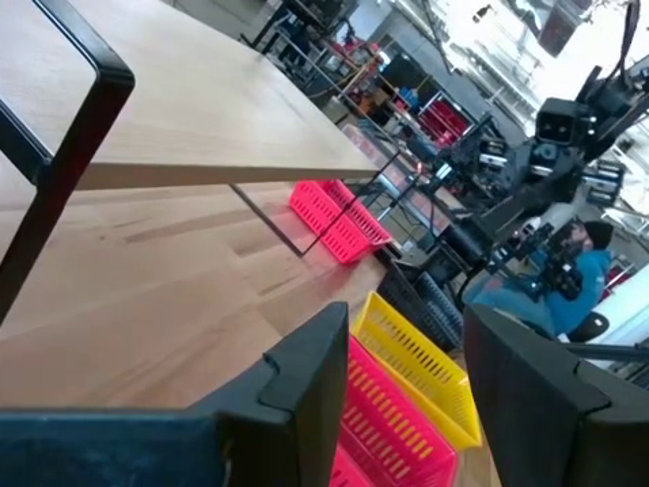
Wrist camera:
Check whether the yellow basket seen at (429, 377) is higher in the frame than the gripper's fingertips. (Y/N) N
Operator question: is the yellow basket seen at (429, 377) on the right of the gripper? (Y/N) Y
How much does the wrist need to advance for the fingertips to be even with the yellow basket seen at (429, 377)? About 318 millimetres
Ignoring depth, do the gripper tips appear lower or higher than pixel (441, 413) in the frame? Higher
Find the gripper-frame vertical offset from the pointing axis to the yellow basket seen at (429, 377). Down: 250 millimetres
